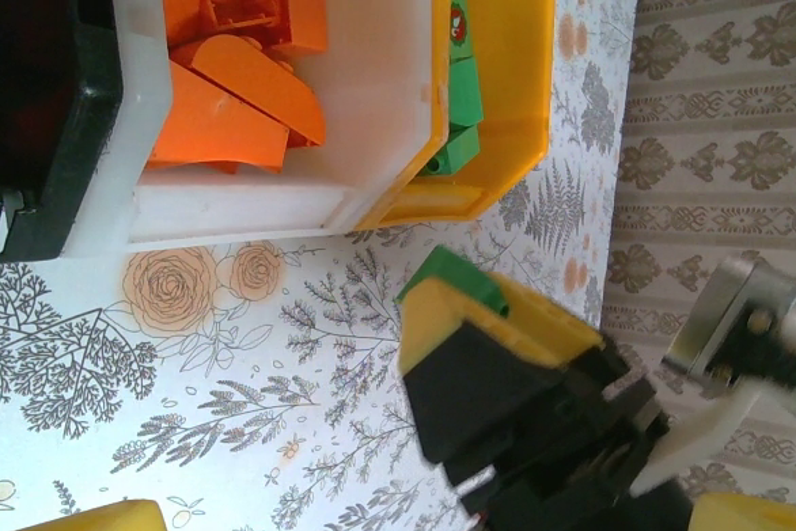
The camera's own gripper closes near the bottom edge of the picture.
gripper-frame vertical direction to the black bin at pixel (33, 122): up
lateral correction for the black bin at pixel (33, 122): left
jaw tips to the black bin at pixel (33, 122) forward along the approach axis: 6.4 centimetres
